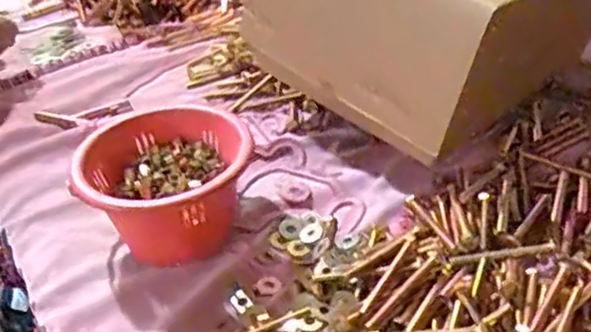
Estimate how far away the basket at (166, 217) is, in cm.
65.1
